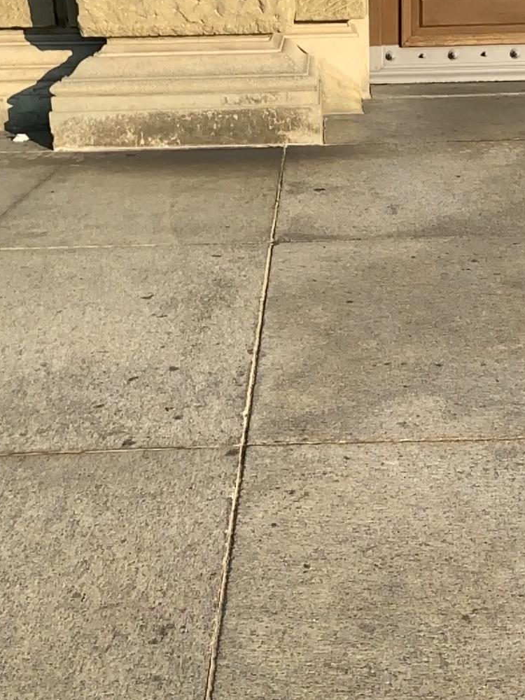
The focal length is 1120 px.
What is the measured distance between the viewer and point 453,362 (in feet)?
9.15

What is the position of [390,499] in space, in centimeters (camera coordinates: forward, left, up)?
(223, -25, -29)

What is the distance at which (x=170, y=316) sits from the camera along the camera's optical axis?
316 cm

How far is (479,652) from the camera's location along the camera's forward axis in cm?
181

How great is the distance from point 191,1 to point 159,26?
186 millimetres

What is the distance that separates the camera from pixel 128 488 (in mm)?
2334

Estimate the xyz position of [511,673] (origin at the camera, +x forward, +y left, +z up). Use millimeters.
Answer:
(1759, -383, -492)

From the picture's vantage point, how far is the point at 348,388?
8.79ft

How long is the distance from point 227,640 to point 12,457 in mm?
812

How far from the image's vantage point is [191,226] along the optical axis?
12.8ft

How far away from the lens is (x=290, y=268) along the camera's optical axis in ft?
11.4

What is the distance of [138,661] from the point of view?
1.85 metres

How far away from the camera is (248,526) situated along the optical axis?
7.15ft

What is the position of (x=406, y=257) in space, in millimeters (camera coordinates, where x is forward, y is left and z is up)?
(3513, -455, 290)
